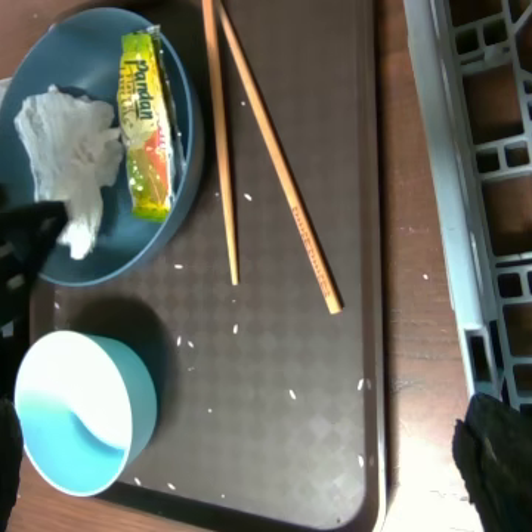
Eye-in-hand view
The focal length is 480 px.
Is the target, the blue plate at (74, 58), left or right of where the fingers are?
left
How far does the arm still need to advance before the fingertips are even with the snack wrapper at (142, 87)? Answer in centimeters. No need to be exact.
28 centimeters
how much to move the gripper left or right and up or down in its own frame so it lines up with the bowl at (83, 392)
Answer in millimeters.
left by 125 millimeters and down by 192 millimeters
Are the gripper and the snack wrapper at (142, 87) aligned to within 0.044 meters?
no
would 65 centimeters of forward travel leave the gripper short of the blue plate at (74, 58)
no
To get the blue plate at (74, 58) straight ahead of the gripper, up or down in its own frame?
up
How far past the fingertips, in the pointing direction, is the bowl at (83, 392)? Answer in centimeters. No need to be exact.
25 centimeters
